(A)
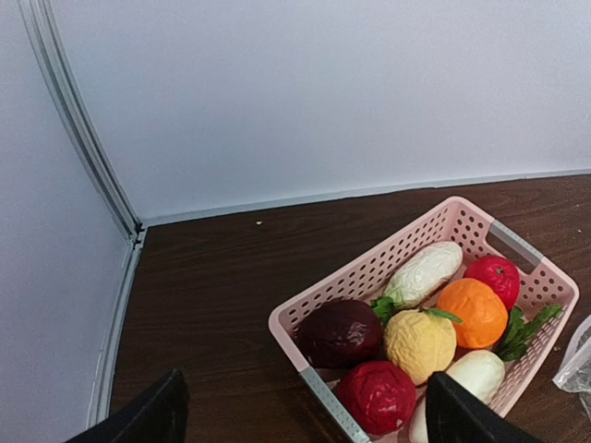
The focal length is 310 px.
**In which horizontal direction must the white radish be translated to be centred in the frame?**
Left

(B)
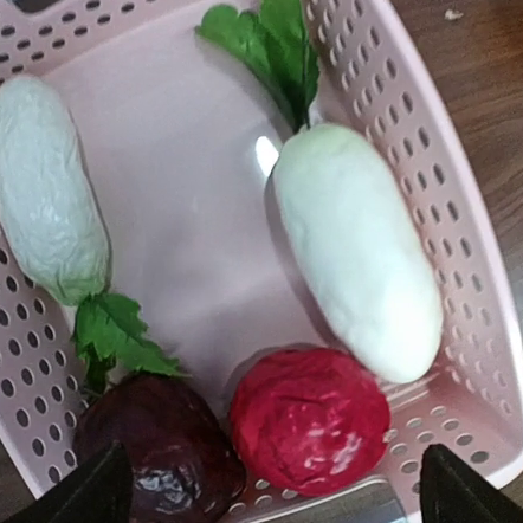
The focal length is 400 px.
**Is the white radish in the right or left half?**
Right

